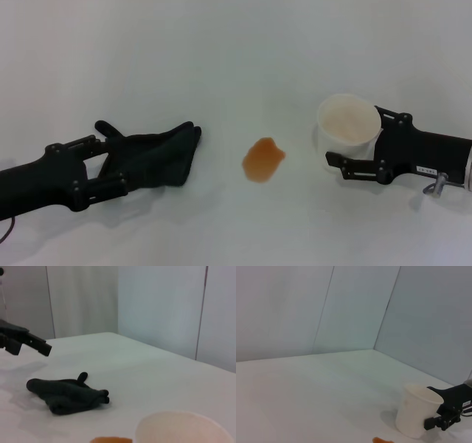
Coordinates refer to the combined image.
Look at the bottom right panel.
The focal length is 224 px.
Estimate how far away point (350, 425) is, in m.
0.384
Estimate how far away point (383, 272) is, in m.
0.817
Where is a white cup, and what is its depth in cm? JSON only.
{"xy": [416, 415], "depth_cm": 39.9}
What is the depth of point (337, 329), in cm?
72.7
